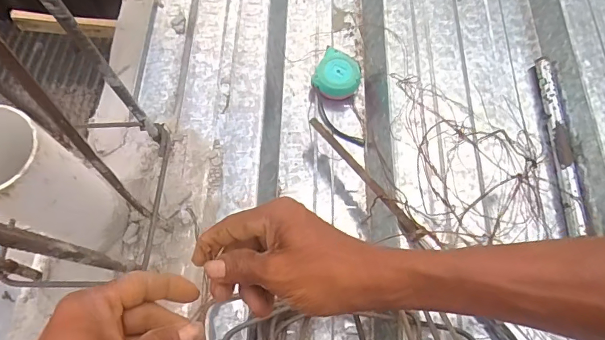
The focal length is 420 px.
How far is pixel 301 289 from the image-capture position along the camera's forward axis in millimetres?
269

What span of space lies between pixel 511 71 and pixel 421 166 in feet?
1.119

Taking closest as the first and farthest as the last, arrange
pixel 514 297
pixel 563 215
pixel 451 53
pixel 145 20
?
1. pixel 514 297
2. pixel 563 215
3. pixel 451 53
4. pixel 145 20

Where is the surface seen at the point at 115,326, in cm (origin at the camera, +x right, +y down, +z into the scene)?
(-11.5, 9.6, 25.9)

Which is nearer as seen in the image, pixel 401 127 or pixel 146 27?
pixel 401 127

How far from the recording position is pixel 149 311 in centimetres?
29.7

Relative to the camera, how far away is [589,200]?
0.680 meters

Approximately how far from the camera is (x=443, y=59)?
0.739m

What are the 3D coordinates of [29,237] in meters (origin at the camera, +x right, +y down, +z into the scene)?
(-0.198, 0.049, 0.308)

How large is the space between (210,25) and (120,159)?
0.281 metres

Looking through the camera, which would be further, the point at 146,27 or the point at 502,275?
the point at 146,27

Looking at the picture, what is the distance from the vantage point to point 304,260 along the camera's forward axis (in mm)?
267

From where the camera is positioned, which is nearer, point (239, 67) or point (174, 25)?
point (239, 67)

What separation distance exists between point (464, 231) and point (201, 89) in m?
0.459

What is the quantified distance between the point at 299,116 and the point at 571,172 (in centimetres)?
45.3

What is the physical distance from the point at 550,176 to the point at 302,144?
0.416 metres

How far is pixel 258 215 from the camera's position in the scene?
0.972 feet

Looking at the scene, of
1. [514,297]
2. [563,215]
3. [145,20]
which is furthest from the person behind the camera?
[145,20]

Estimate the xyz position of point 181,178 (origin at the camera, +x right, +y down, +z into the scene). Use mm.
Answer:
(-178, 13, 622)

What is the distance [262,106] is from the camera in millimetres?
686

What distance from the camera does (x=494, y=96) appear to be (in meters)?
0.767

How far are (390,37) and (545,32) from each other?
1.085 feet

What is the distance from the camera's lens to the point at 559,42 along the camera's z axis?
795 mm
